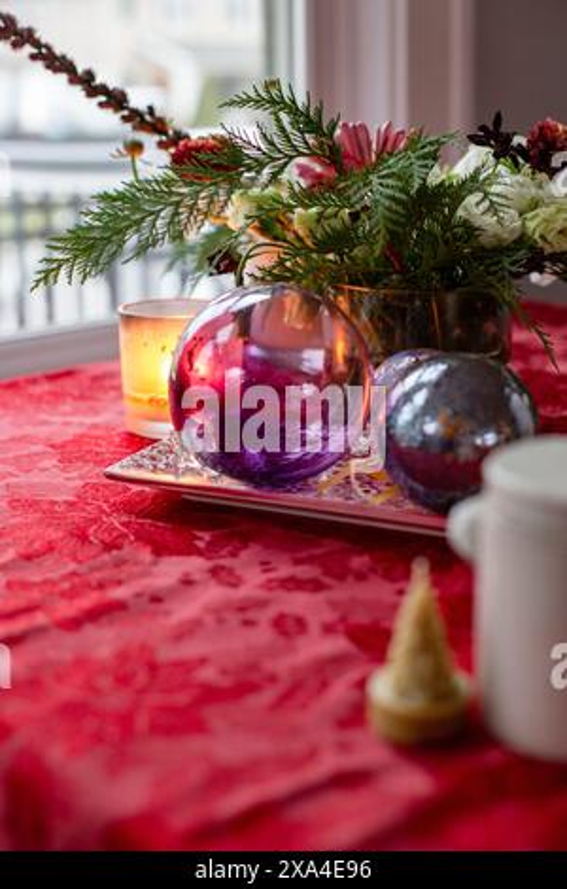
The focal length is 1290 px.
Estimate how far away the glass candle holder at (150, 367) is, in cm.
124.9
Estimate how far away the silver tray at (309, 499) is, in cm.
100.0
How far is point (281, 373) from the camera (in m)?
0.985
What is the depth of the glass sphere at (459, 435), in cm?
89.2
